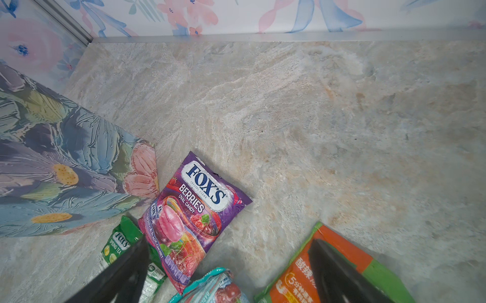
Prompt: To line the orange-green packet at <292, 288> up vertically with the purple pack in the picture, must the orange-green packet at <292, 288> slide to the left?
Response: yes

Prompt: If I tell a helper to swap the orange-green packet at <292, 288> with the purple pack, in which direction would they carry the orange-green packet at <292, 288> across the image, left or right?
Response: left

